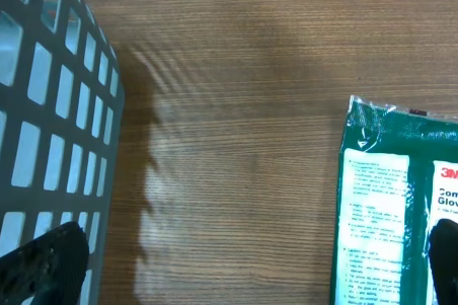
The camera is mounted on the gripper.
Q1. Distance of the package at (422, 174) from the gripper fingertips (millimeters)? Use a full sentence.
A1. From the end effector fingertips to the package at (422, 174) it is 210 mm.

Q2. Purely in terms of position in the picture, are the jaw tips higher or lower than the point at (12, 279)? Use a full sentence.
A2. In the picture, the jaw tips appear higher than the point at (12, 279).

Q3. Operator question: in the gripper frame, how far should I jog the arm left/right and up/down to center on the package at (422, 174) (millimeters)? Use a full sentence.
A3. It's 129 mm to the right and 79 mm down in the gripper's frame.

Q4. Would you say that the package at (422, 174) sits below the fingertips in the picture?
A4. No.

